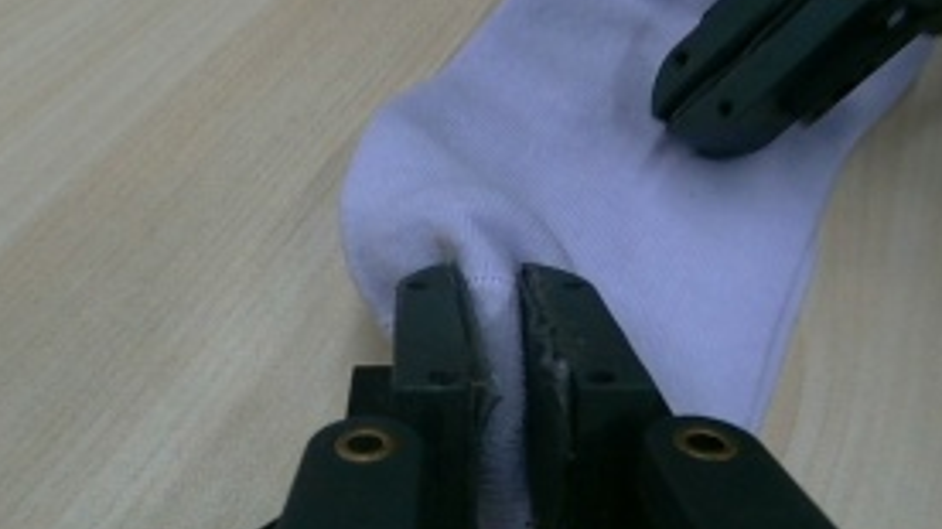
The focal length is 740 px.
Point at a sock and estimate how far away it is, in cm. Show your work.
Pixel: (517, 165)
Edge pixels: (454, 59), (787, 336)
Size in the image = sqrt((787 - 454)**2 + (336 - 59)**2) = 433 px
Physical size ~ 9.0 cm
Depth = focal length * physical size / size in the image = 740 * 9.0 / 433 = 15.4 cm
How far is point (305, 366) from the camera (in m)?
0.131
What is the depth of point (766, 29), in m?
0.120
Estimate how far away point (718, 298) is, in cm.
13.0
